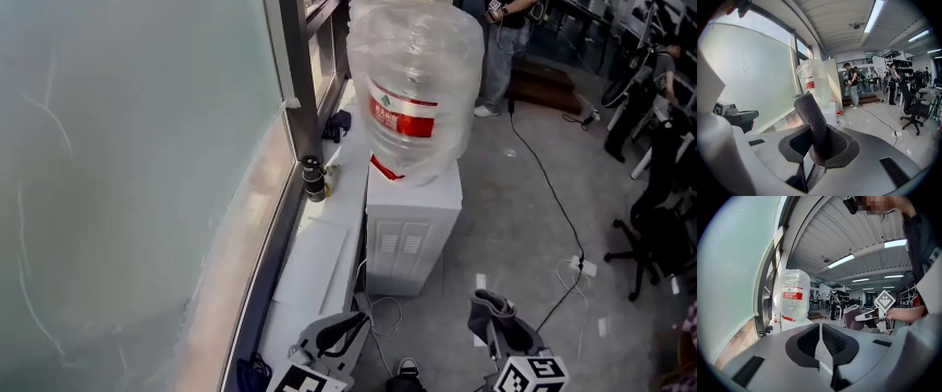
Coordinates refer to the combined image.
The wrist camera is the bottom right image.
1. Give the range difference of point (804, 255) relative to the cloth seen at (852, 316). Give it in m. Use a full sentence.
The offset in depth of point (804, 255) relative to the cloth seen at (852, 316) is 1.93 metres.
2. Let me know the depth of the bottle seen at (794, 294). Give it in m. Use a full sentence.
As far as I can tell, the bottle seen at (794, 294) is 0.44 metres from the camera.
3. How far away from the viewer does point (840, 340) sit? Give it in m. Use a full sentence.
From the viewpoint of this photo, point (840, 340) is 0.06 metres away.
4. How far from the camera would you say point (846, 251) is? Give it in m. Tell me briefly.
The distance between the lens and point (846, 251) is 1.73 metres.
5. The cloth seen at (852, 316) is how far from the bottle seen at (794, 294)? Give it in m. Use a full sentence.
The distance of the bottle seen at (794, 294) from the cloth seen at (852, 316) is about 0.42 metres.
